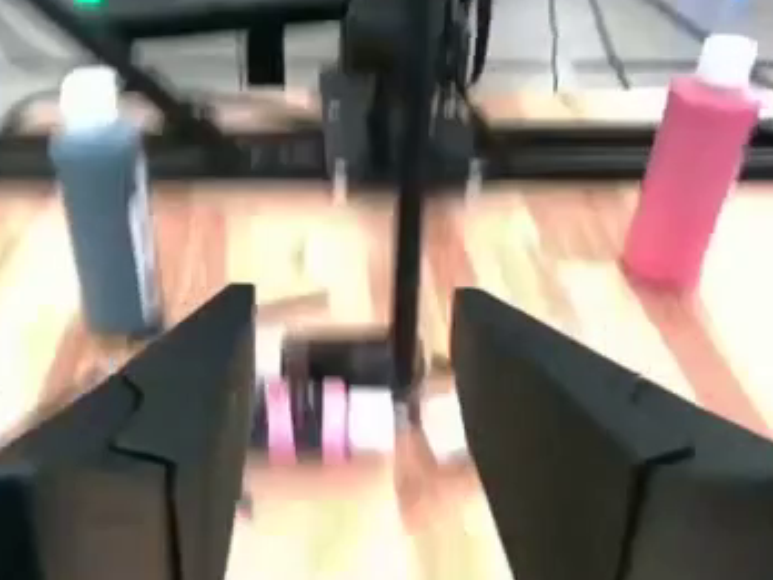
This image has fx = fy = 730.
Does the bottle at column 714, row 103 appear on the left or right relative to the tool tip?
right
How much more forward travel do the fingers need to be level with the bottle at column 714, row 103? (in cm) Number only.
31.7
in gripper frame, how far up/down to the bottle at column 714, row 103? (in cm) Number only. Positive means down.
4.4
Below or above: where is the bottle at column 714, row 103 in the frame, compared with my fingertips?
above
